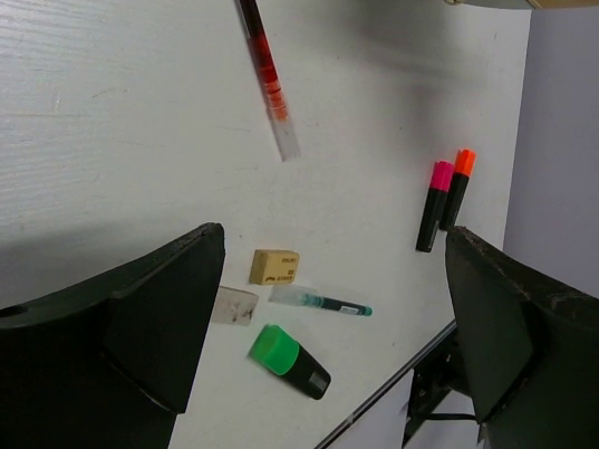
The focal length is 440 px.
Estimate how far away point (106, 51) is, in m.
0.198
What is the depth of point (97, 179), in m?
0.204
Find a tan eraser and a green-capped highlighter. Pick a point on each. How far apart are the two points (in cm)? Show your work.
Tan eraser: at (273, 267), depth ≈ 29.5 cm
Green-capped highlighter: at (276, 351), depth ≈ 30.4 cm
Offset across the image ≈ 6.0 cm
Depth offset = 30.4 − 29.5 = 0.9 cm
Straight-line distance = √(offset across the image² + depth offset²) = √(6.0² + 0.9²) = 6.1 cm
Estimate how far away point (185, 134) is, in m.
0.238
